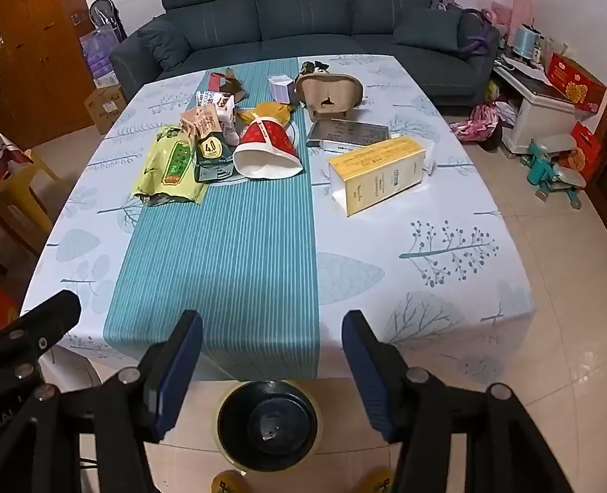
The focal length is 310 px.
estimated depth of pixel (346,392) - 0.802m
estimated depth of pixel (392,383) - 0.080m
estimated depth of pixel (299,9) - 1.385m
